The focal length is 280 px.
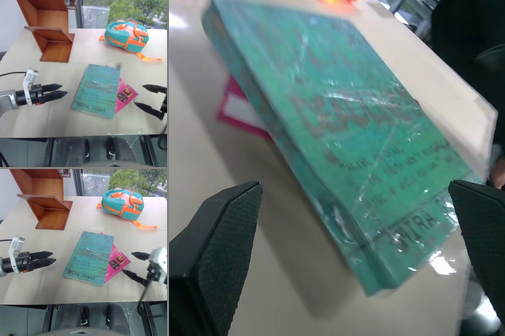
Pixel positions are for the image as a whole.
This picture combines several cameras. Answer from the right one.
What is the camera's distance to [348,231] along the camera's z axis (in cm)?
13.9

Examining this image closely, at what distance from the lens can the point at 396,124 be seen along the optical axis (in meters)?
0.219

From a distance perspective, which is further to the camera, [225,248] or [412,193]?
[412,193]

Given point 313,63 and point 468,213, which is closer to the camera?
point 468,213

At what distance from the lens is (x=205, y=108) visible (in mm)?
206

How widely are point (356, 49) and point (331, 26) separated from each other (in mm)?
31

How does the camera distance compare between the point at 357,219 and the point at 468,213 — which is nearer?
the point at 468,213

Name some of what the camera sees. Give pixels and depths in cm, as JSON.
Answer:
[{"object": "book", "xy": [352, 141], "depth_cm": 17.5}]

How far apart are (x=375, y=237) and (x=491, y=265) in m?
0.067

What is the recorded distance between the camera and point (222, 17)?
0.535 ft

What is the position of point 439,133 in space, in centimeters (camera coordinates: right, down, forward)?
(9.4, -3.2, 25.4)

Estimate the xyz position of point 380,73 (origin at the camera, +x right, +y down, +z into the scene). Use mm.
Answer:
(41, -89, 260)

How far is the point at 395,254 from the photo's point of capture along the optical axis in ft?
0.461

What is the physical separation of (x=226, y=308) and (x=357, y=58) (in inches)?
9.11

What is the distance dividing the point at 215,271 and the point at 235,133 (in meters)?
0.159

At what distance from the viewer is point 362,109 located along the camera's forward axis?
204 millimetres

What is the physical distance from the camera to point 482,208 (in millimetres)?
83

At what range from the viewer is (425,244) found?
15.7cm
